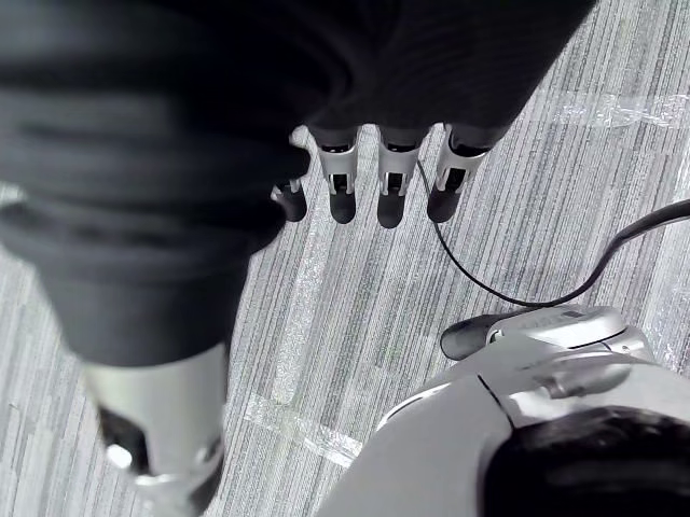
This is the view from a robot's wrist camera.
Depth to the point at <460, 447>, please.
98 millimetres.

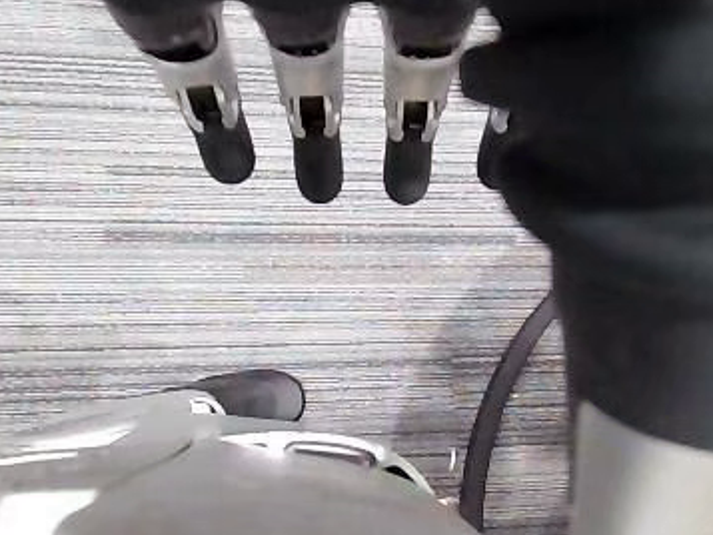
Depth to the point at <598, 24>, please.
51 millimetres.

